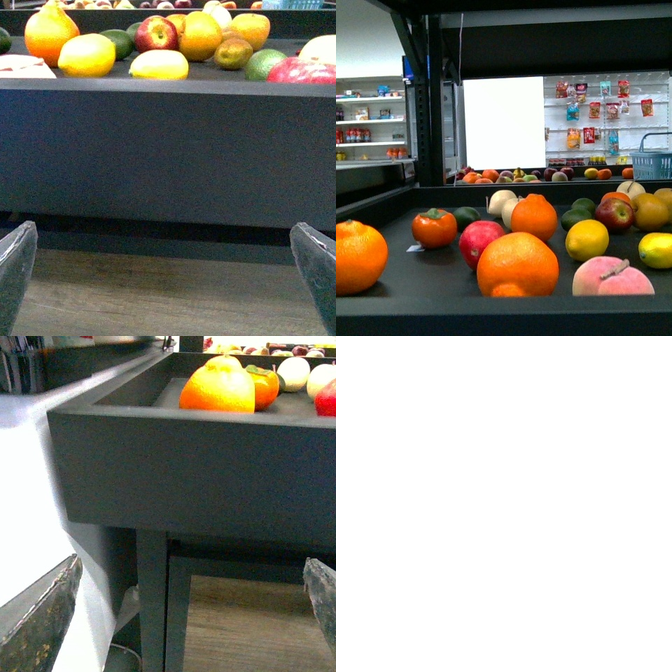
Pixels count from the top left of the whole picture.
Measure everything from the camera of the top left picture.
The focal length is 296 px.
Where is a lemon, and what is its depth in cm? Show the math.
Pixel: (158, 64)
Edge pixels: (131, 64), (188, 64)
Apparent span = 188 - 131 = 57 px
Real span ≈ 8.5 cm
Depth = focal length × real span / apparent span = 296 × 8.5 / 57 = 44.1 cm
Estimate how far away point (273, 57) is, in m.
0.39
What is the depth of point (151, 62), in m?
0.40
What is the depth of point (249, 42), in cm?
59.1
